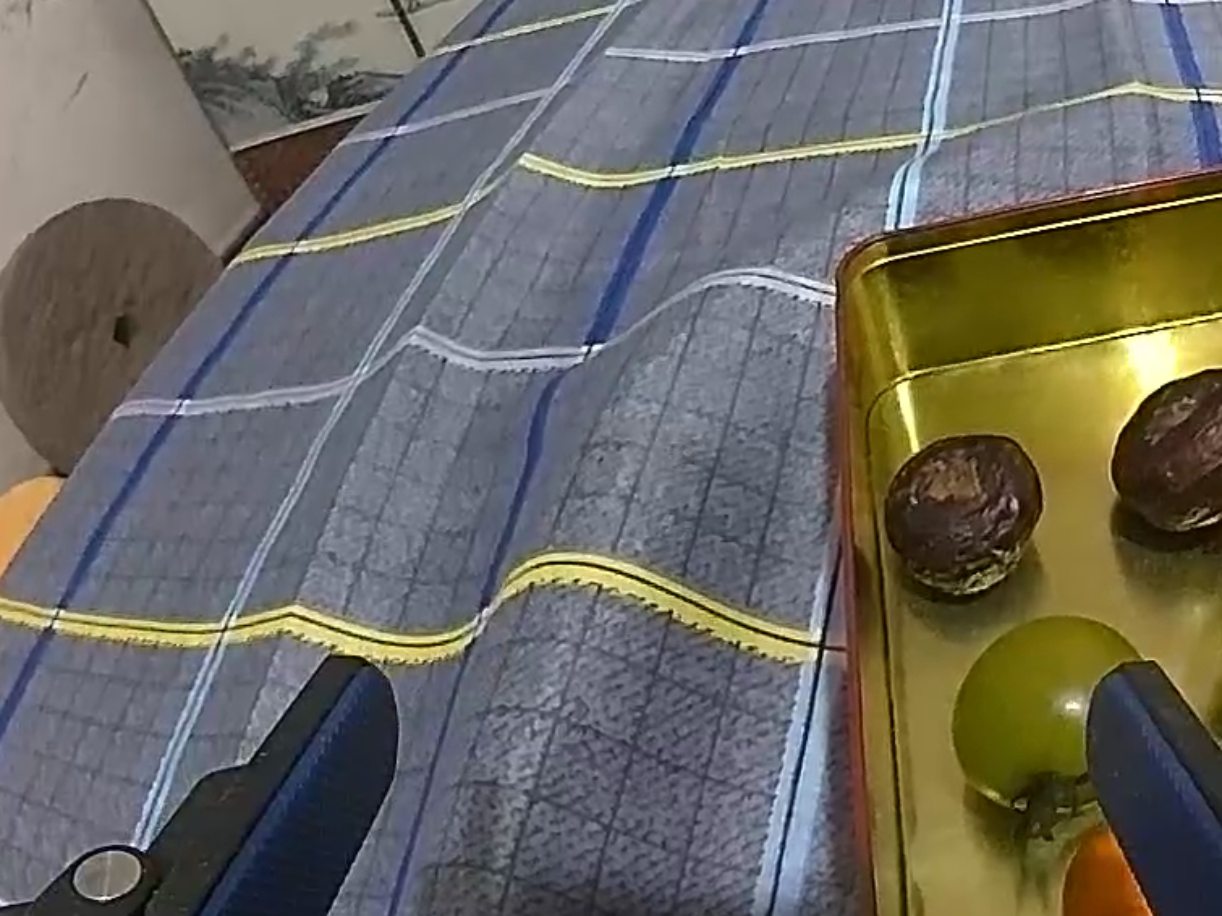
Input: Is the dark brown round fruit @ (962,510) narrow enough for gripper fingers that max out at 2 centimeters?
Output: no
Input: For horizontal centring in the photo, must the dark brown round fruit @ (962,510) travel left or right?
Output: left
